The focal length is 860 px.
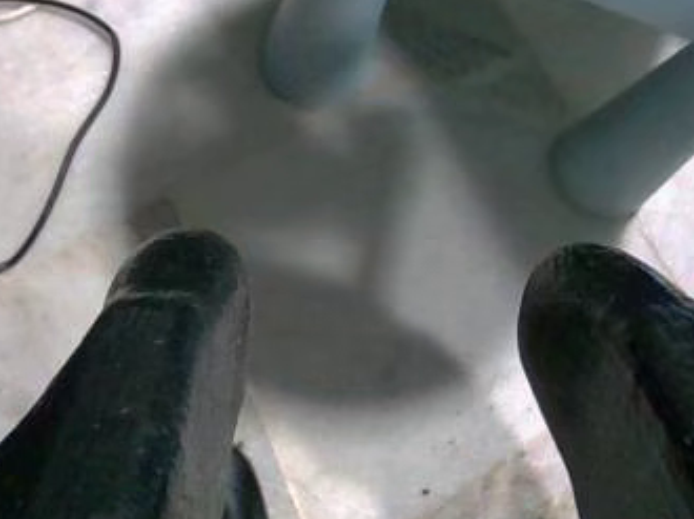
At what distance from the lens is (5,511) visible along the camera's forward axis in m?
0.058

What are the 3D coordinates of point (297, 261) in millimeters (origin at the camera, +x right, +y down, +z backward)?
(-40, 1, -703)

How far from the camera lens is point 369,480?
2.233 ft

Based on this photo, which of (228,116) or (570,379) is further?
(228,116)

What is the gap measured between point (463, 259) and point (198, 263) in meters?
0.638

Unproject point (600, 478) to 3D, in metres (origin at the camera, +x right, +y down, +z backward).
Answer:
(0.024, 0.021, -0.084)

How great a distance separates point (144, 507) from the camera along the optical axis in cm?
5.7

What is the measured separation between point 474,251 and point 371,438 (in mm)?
174

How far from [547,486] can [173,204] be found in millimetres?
374

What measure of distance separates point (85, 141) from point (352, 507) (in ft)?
1.182

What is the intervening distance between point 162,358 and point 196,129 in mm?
654

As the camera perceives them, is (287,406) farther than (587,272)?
Yes

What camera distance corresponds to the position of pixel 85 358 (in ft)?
0.224

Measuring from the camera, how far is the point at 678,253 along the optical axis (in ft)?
2.431

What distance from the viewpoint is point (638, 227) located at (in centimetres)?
74.0

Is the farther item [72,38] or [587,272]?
[72,38]

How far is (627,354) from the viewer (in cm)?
7.5

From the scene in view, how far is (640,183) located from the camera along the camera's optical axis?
2.342 feet

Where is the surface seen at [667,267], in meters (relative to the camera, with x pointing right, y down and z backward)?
(0.276, 0.007, -0.737)

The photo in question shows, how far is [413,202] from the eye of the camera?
2.343 feet

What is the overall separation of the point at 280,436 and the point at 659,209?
0.379 m
